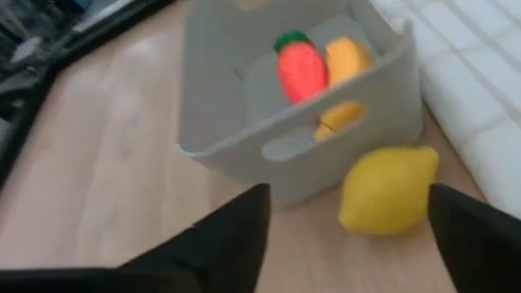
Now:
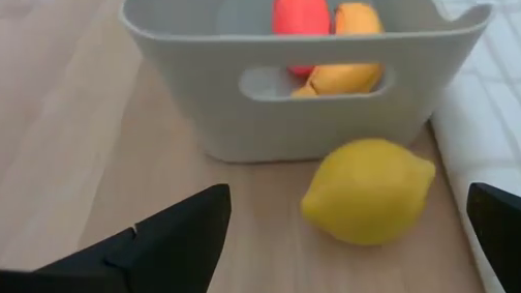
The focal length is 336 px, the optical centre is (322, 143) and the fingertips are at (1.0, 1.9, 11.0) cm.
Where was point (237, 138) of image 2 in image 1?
[284, 188]
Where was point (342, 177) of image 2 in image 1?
[361, 191]
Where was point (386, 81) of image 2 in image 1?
[364, 111]
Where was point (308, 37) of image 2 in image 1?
[301, 103]
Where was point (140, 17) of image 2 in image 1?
[192, 138]
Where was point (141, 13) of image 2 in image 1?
[192, 135]
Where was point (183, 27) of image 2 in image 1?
[223, 125]
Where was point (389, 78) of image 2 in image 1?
[363, 106]
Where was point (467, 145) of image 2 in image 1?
[459, 120]
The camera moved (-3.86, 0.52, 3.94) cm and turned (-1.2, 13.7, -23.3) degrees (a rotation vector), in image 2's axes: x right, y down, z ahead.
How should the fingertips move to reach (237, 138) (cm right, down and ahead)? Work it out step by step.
Same point in image 1: (284, 188)
Lens distortion: small
With the camera's turn undone = (284, 188) rotated by (1.2, -13.7, 23.3) degrees = (187, 147)
Parallax in x = 187 - 237 = -50 px
Pixels from centre = 187 - 322 = -135 px
Depth = (focal length · move right - pixels from centre · move ahead) / parallax = (336 · (-3.86) - (-135) · 3.94) / (-50) = (-1296.96 - (-531.9)) / (-50) = -765.06 / (-50) = 15.3 cm
Right of the camera = (x - centre x) · depth / focal length = (237 - 322) · 15.3 / 336 = -3.9 cm
Down from the camera = (y - centre y) · depth / focal length = (138 - 143) · 15.3 / 336 = -0.2 cm
Offset = (right, down, depth) - fingertips = (-3.9, -0.2, 15.3) - (1.0, 1.9, 11.0) = (-4.9, -2.1, 4.3) cm
Would the fingertips close on that exact spot? no
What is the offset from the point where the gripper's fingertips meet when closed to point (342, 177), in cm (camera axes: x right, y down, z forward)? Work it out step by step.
Same point in image 1: (361, 191)
Lens distortion: small
With the camera's turn undone = (361, 191) rotated by (1.2, -13.7, 23.3) degrees = (262, 180)
Parallax in x = 262 - 342 = -80 px
Pixels from centre = 262 - 322 = -60 px
Depth = (focal length · move right - pixels from centre · move ahead) / parallax = (336 · (-3.86) - (-60) · 3.94) / (-80) = (-1296.96 - (-236.4)) / (-80) = -1060.56 / (-80) = 13.3 cm
Right of the camera = (x - centre x) · depth / focal length = (342 - 322) · 13.3 / 336 = 0.8 cm
Down from the camera = (y - centre y) · depth / focal length = (177 - 143) · 13.3 / 336 = 1.3 cm
Offset = (right, down, depth) - fingertips = (0.8, 1.3, 13.3) - (1.0, 1.9, 11.0) = (-0.2, -0.6, 2.3) cm
Would the fingertips close on that exact spot? no
